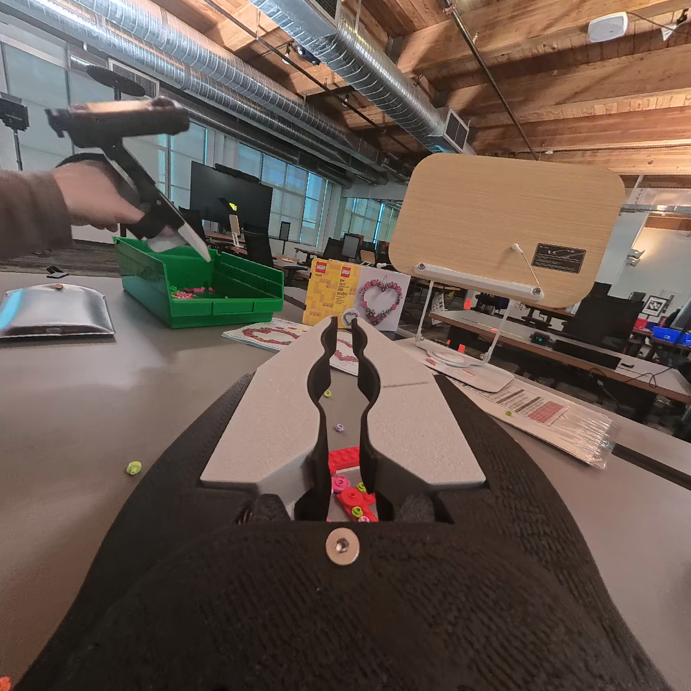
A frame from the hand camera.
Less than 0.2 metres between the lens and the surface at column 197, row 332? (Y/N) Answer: N.
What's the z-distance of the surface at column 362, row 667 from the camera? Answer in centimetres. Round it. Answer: The depth is 4 centimetres.
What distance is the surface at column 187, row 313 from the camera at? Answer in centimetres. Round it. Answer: 45 centimetres or so.
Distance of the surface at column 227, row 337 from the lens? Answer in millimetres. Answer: It's about 464 millimetres away.
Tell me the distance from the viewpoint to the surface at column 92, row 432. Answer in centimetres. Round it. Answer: Depth: 23 centimetres.
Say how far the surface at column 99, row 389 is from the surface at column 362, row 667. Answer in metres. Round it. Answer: The distance is about 0.34 metres.
